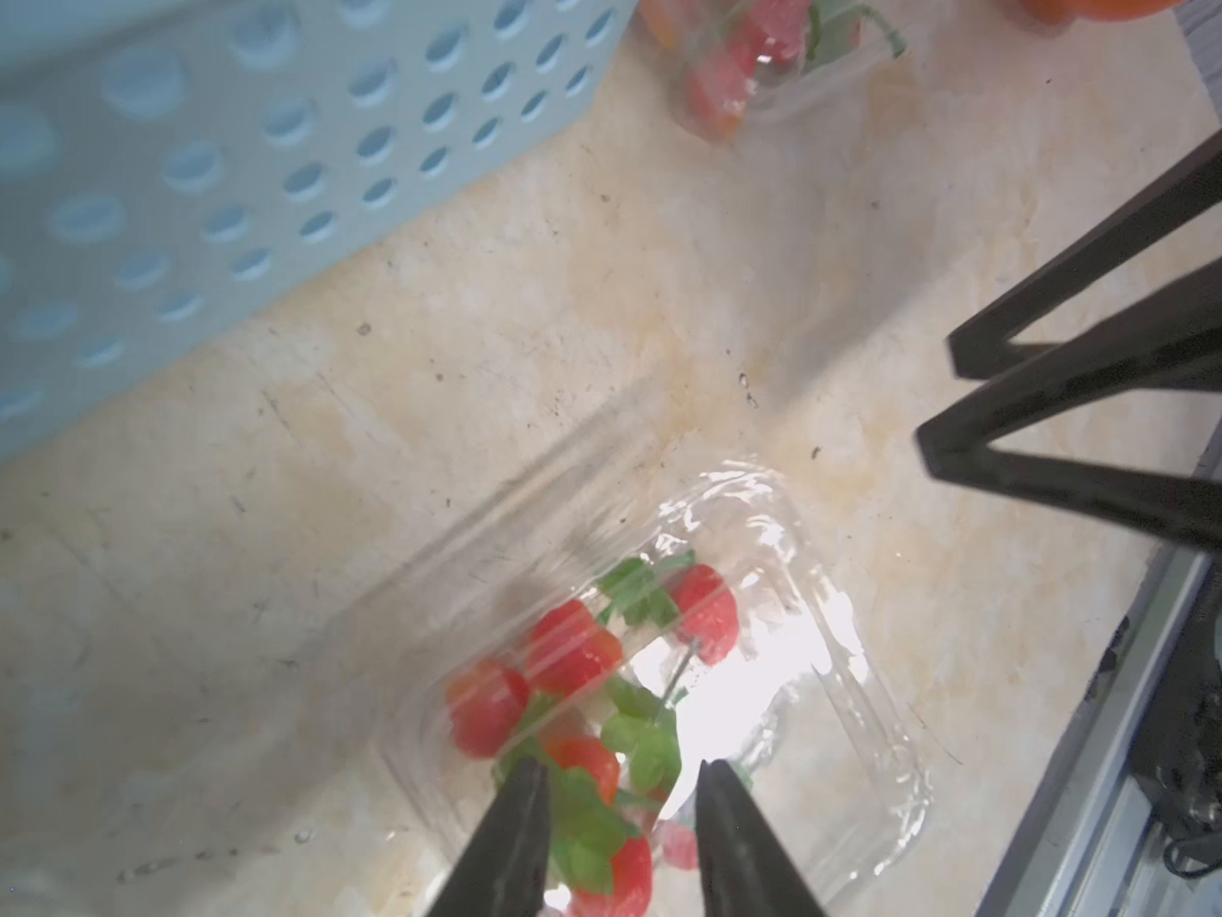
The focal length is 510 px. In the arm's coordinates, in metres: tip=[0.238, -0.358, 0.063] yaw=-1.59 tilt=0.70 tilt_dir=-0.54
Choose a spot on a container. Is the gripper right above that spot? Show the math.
Container: at (587, 673)
Where the gripper would land: (566, 729)
Offset right in the image ≈ 0.005 m
Offset up in the image ≈ 0.011 m
Image right, in the arm's axes = (cos(yaw), sin(yaw)) = (cos(-1.59), sin(-1.59)) = (-0.019, -1.000)
Image up, in the arm's axes = (-sin(yaw), cos(yaw)) = (1.000, -0.019)
Move = offset right × image right + offset up × image up = 0.005 × (-0.019, -1.000) + 0.011 × (1.000, -0.019) = (0.011, -0.005) m
Target = tip + move = (0.238, -0.358) + (0.011, -0.005) = (0.249, -0.363) m
Distance to move = √(0.011² + (-0.005)²) = 0.012 m
Lined up (within 0.02 m)? 0.012 < 0.02, so yes
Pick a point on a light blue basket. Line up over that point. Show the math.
Light blue basket: at (88, 208)
Where the gripper would land: (566, 729)
Offset right in the image ≈ -0.074 m
Offset up in the image ≈ 0.077 m
Image right, in the arm's axes = (cos(yaw), sin(yaw)) = (cos(-1.59), sin(-1.59)) = (-0.019, -1.000)
Image up, in the arm's axes = (-sin(yaw), cos(yaw)) = (1.000, -0.019)
Move = offset right × image right + offset up × image up = -0.074 × (-0.019, -1.000) + 0.077 × (1.000, -0.019) = (0.078, 0.073) m
Target = tip + move = (0.238, -0.358) + (0.078, 0.073) = (0.316, -0.285) m
Distance to move = √(0.078² + 0.073²) = 0.107 m
Lined up to begin with (within 0.02 m)? 0.107 ≥ 0.02, so no
